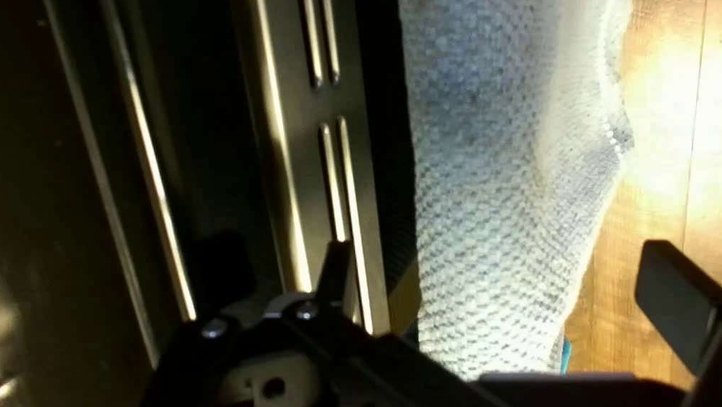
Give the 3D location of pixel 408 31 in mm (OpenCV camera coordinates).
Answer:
(14, -52, 159)

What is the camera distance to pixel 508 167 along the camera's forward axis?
159mm

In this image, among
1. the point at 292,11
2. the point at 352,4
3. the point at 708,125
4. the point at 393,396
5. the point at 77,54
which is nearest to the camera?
the point at 393,396

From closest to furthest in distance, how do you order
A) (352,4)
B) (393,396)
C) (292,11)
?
(393,396) < (292,11) < (352,4)

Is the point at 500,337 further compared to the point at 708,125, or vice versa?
the point at 708,125

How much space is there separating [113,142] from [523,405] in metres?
0.11

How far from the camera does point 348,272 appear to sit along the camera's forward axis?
13.9 centimetres

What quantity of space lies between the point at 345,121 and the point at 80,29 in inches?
4.16

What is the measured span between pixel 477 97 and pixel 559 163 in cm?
9.1

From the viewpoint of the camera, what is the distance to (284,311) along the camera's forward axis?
0.385 feet

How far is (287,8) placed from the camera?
0.561 feet

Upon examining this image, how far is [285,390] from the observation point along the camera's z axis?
0.382 ft

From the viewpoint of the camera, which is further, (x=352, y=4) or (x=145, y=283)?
(x=352, y=4)

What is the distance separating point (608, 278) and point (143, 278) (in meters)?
1.05

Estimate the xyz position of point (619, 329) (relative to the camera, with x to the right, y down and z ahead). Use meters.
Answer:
(0.534, 0.260, 1.044)

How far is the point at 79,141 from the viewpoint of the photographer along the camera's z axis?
134 millimetres

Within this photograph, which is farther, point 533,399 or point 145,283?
point 145,283

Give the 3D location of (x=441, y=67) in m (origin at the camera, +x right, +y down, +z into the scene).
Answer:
(0.024, -0.040, 0.152)

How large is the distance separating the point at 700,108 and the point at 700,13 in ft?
0.50

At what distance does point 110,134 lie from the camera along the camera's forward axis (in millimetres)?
128

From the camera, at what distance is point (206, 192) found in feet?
0.46

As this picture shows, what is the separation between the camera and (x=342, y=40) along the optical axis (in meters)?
0.21

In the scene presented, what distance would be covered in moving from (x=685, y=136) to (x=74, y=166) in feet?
3.22
